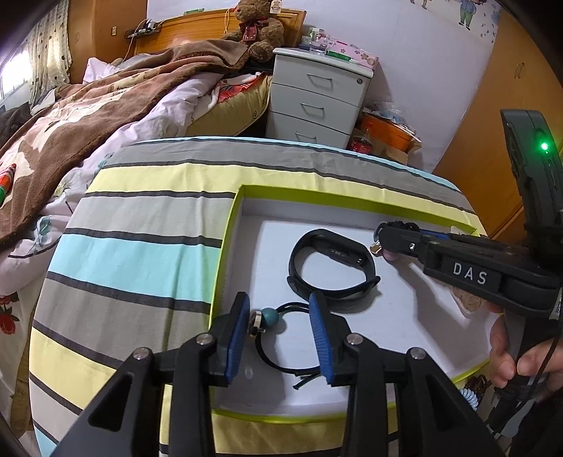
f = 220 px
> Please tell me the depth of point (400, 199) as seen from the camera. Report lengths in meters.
0.23 meters
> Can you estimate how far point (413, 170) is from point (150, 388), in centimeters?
39 centimeters
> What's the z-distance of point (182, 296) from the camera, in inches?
5 inches
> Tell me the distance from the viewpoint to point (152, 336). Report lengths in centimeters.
11 centimeters
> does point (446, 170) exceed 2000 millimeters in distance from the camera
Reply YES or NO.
NO
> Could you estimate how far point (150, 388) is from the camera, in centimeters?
5 centimeters
